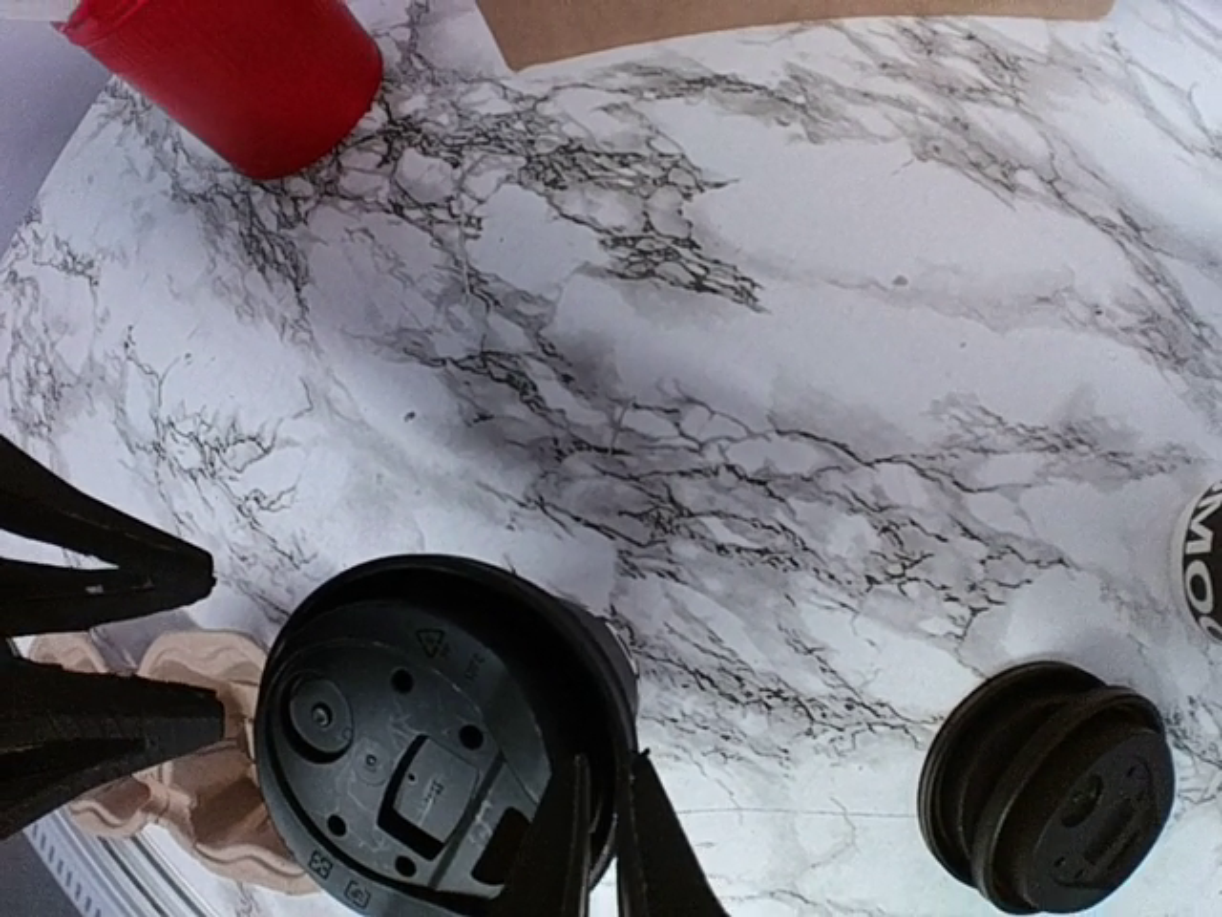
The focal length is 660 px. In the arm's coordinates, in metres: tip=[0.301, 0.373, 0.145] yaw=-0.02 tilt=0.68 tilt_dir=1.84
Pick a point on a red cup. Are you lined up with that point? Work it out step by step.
Red cup: pixel (270, 81)
Where the gripper would land if it went straight down: (629, 748)
Gap right in the picture: about -0.168 m
Gap up in the picture: about 0.248 m
Picture right, in the arm's axes = (cos(yaw), sin(yaw)) = (cos(-0.02), sin(-0.02)) = (1.000, -0.020)
Picture up, in the arm's axes = (-sin(yaw), cos(yaw)) = (0.020, 1.000)
Move = gap right * picture right + gap up * picture up = -0.168 * (1.000, -0.020) + 0.248 * (0.020, 1.000) = (-0.163, 0.251) m
Target = tip + move = (0.301, 0.373) + (-0.163, 0.251) = (0.138, 0.624) m
Distance to move = sqrt((-0.163)^2 + 0.251^2) = 0.299 m
Lined up (within 0.02 m)? 0.299 >= 0.02, so no
